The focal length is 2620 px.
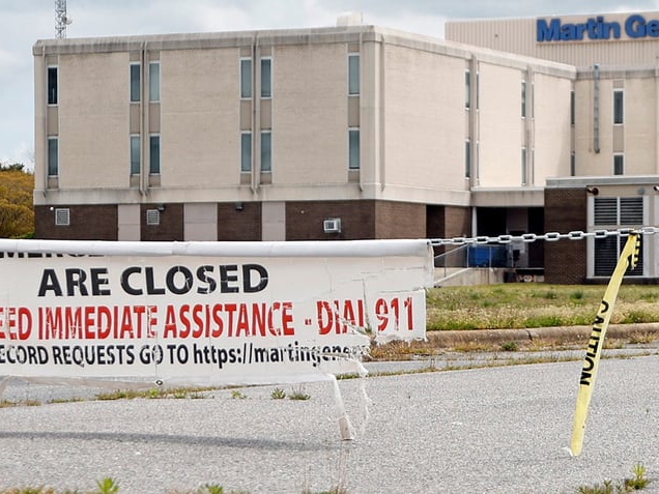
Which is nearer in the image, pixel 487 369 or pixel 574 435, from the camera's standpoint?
pixel 574 435

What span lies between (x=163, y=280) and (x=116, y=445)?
1.21 m

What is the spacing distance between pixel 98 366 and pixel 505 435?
2.83 metres

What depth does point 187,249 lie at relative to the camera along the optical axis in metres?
17.3

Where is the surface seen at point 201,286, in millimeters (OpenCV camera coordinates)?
(-853, 262, 17427)

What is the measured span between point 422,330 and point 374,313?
38 centimetres

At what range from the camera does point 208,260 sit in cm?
1740

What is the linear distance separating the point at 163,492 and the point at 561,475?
2.46 metres

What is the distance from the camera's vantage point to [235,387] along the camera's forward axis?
25621mm

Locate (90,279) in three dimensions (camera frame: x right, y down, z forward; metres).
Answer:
(-1.61, 0.22, 17.66)

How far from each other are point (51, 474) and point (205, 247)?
2679mm

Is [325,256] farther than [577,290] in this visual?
No

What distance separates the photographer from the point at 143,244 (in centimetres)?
1741

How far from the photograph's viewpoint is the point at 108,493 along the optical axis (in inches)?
519

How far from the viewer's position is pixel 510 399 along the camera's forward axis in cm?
2247

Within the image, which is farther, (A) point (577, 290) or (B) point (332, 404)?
(A) point (577, 290)

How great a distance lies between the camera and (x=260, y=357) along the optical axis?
684 inches

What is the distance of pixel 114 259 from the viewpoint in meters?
17.6

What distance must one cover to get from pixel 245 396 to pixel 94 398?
141cm

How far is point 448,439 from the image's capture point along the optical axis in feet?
57.9

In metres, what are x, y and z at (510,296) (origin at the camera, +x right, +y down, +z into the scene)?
(4.59, 1.26, 66.41)

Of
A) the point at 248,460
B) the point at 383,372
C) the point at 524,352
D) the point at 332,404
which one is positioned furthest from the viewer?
the point at 524,352

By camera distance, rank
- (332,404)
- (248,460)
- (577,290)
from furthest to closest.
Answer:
(577,290)
(332,404)
(248,460)
